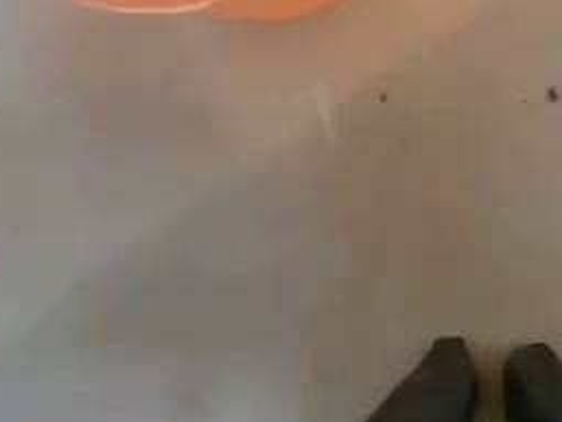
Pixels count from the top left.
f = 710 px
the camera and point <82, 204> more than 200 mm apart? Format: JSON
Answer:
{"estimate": false}
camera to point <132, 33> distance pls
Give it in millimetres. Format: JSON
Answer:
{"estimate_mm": 94}
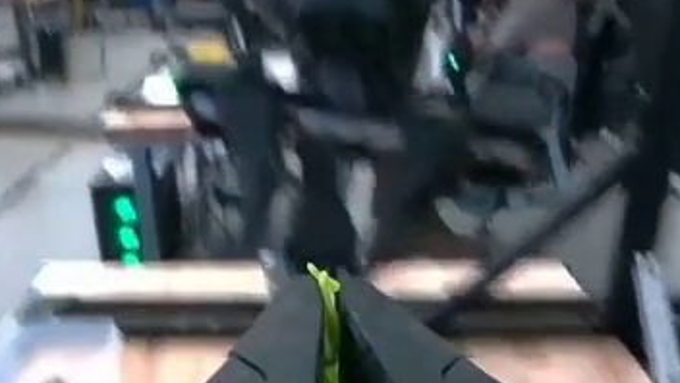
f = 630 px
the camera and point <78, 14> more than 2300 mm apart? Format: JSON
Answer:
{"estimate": true}
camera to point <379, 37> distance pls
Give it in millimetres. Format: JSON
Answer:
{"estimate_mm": 294}
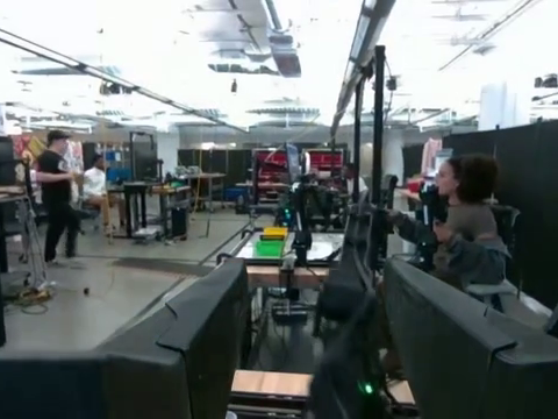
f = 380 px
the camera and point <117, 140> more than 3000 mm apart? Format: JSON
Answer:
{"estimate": true}
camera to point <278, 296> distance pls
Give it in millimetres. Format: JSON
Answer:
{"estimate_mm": 2875}
